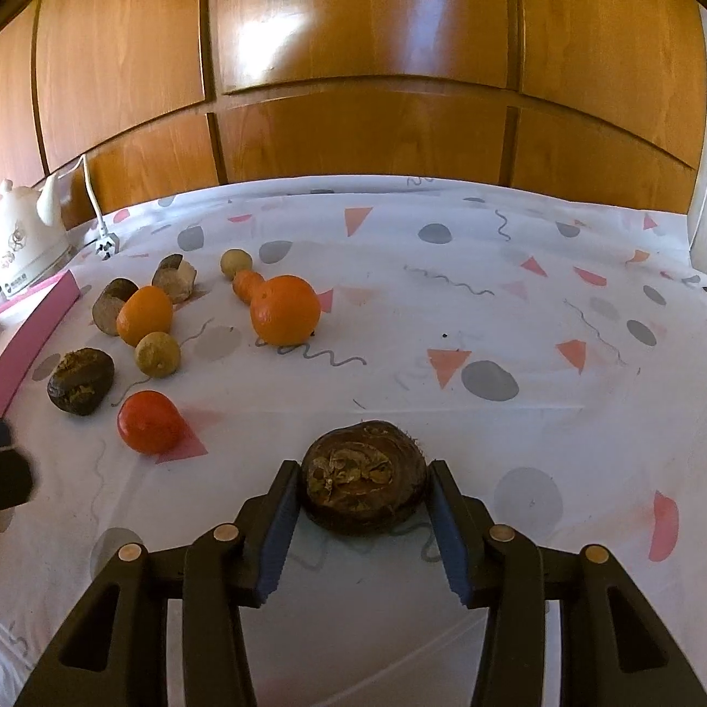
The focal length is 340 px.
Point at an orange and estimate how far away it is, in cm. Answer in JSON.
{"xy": [285, 305], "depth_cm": 16.3}
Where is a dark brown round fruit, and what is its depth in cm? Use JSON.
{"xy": [364, 479], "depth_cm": 9.9}
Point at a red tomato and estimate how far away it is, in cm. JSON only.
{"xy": [149, 421], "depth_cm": 12.0}
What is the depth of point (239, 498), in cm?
11.7
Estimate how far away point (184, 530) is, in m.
0.105
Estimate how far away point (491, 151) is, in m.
0.338
